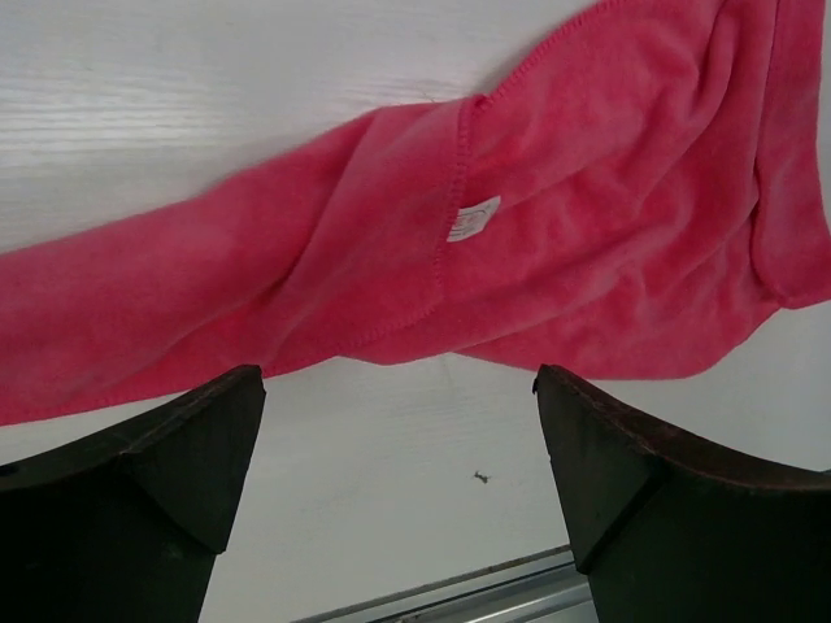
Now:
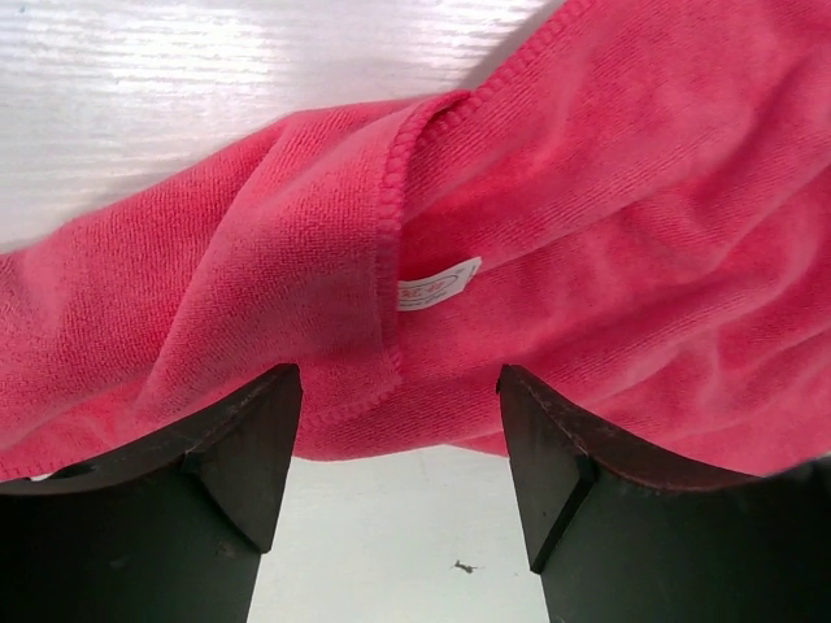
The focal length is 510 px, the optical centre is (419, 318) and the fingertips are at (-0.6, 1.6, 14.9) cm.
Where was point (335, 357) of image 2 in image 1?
[403, 276]
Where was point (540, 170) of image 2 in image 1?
[524, 150]
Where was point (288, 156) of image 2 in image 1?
[384, 130]
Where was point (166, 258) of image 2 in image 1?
[304, 196]
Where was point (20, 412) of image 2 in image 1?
[193, 311]
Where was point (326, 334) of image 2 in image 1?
[402, 256]
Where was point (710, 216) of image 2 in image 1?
[628, 181]
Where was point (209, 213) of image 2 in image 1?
[329, 168]
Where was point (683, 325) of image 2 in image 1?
[620, 259]
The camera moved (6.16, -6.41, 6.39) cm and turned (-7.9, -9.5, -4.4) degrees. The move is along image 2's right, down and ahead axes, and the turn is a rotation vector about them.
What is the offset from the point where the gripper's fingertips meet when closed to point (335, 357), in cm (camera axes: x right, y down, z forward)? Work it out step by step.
Match in image 1: (403, 276)
Lens distortion: small
Without the rotation = (403, 276) rotated by (7.9, 9.5, 4.4) degrees = (495, 205)
Shift in x = 495 − 335 = 160 px
Pixels from centre = 495 − 419 = 76 px
Depth = (focal length × move right − pixels from centre × move ahead) ÷ shift = (510 × 6.16 − 76 × 6.39) ÷ 160 = (3141.6 − 485.64) ÷ 160 = 2655.96 ÷ 160 = 16.6 cm
Right of the camera = (x − centre x) × depth ÷ focal length = (335 − 419) × 16.6 ÷ 510 = -2.7 cm
Down from the camera = (y − centre y) × depth ÷ focal length = (357 − 318) × 16.6 ÷ 510 = 1.3 cm
Offset = (right, down, depth) − fingertips = (-2.7, 1.3, 16.6) − (-0.6, 1.6, 14.9) = (-2.1, -0.3, 1.7) cm
Would closing now pinch that exact spot? maybe
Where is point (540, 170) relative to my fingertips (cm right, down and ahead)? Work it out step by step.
Match in image 1: (524, 150)
Lens distortion: small
Without the rotation = (524, 150) rotated by (7.9, 9.5, 4.4) degrees = (643, 69)
Shift in x = 643 − 540 = 103 px
Pixels from centre = 643 − 419 = 224 px
Depth = (focal length × move right − pixels from centre × move ahead) ÷ shift = (510 × 6.16 − 224 × 6.39) ÷ 103 = (3141.6 − 1431.36) ÷ 103 = 1710.24 ÷ 103 = 16.6 cm
Right of the camera = (x − centre x) × depth ÷ focal length = (540 − 419) × 16.6 ÷ 510 = 3.9 cm
Down from the camera = (y − centre y) × depth ÷ focal length = (170 − 318) × 16.6 ÷ 510 = -4.8 cm
Offset = (right, down, depth) − fingertips = (3.9, -4.8, 16.6) − (-0.6, 1.6, 14.9) = (4.5, -6.4, 1.7) cm
Would closing now pinch that exact spot? no
